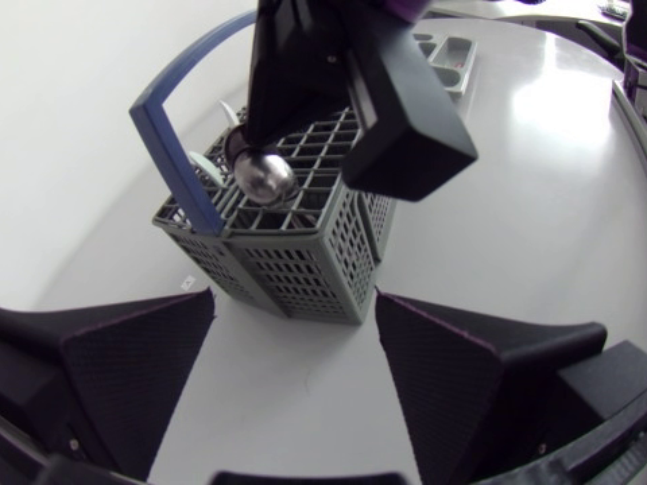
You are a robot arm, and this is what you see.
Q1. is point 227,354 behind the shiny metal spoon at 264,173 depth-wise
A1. yes

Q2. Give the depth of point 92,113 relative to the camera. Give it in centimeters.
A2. roughly 45.0 cm

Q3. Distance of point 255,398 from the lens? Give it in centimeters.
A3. roughly 22.3 cm

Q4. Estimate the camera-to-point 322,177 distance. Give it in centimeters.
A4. roughly 17.6 cm

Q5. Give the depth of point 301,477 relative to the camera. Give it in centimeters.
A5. roughly 16.7 cm

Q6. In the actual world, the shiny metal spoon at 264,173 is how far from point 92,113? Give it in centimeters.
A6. roughly 57.2 cm

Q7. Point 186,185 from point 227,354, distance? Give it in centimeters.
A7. roughly 17.3 cm

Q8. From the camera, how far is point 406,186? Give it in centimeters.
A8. roughly 6.4 cm

